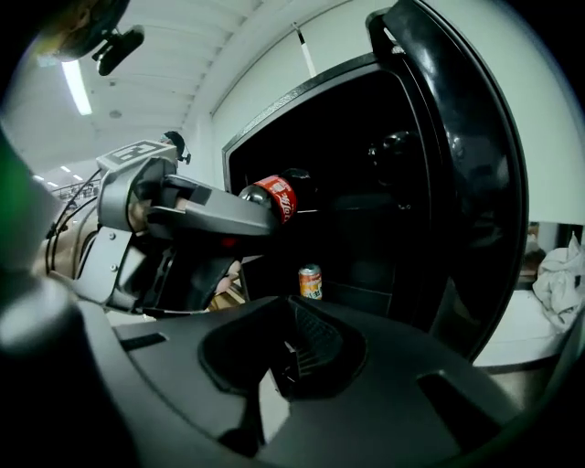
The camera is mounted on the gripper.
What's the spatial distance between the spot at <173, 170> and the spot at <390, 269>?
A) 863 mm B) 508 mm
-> B) 508 mm
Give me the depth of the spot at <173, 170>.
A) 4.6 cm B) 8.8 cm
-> B) 8.8 cm
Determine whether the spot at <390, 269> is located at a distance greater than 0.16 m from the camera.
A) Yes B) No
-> A) Yes
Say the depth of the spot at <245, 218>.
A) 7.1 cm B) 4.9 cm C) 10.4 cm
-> C) 10.4 cm
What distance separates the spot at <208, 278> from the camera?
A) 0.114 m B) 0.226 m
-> A) 0.114 m
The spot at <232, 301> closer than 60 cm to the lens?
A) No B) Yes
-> A) No
